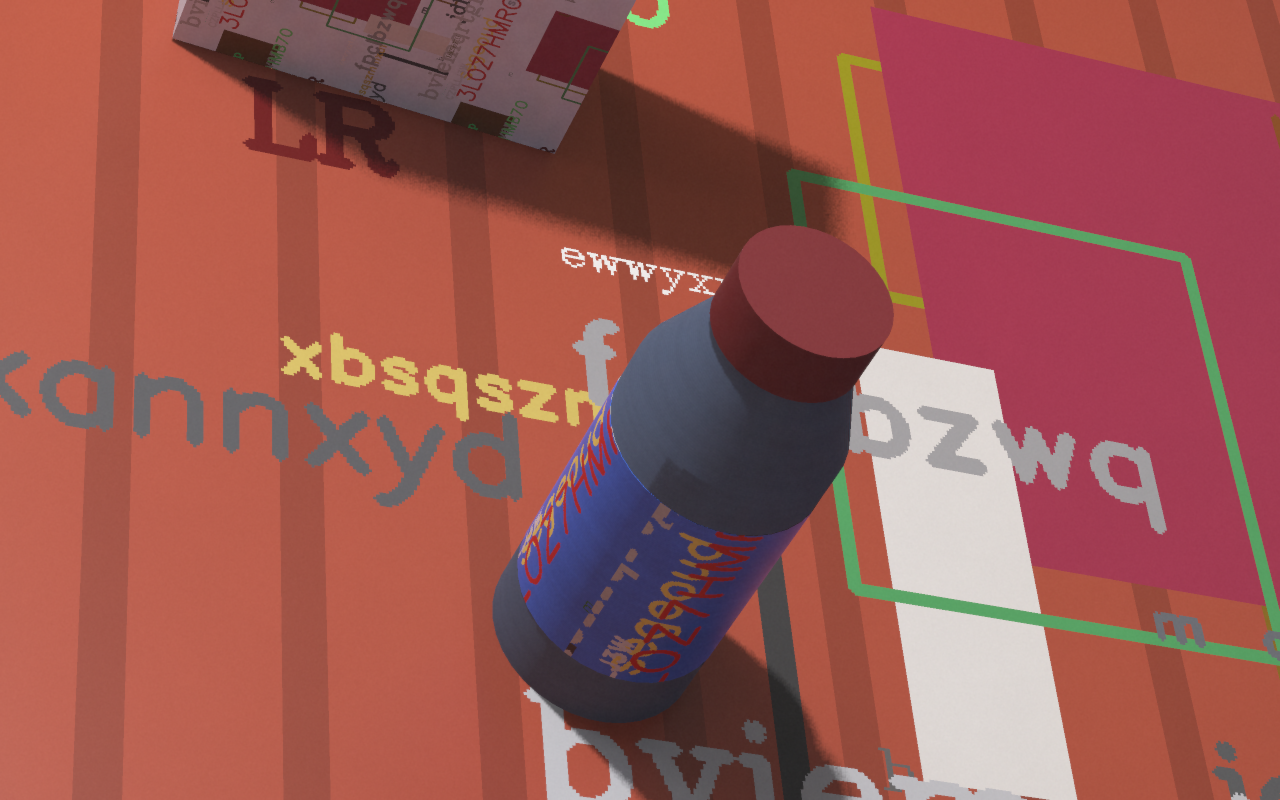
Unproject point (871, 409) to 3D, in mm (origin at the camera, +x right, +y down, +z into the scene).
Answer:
(52, 2, 694)

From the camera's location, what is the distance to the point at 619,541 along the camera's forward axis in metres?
0.57

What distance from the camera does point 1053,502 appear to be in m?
0.70

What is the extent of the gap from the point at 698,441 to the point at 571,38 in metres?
0.15

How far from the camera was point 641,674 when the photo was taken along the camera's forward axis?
599 mm

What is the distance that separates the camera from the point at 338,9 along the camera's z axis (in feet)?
2.21

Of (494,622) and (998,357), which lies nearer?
(494,622)

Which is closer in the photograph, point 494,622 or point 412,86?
point 494,622

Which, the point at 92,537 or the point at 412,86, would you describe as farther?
the point at 412,86

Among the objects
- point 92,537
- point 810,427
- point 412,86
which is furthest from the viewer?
point 412,86

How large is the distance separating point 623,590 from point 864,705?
3.19 inches

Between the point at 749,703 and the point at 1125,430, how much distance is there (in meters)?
0.14

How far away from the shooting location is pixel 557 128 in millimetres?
699

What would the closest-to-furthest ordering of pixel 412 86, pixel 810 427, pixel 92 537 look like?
pixel 810 427 → pixel 92 537 → pixel 412 86

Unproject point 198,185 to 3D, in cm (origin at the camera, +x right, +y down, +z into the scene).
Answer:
(-9.4, -4.5, 65.9)

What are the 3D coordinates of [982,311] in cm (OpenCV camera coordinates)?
(8.0, -2.1, 72.8)

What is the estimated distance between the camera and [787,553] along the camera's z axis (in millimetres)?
658

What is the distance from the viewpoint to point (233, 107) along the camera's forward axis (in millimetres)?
677

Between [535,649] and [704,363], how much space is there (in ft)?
0.27

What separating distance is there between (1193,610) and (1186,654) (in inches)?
0.53

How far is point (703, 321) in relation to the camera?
0.56m

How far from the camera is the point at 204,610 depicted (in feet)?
1.94
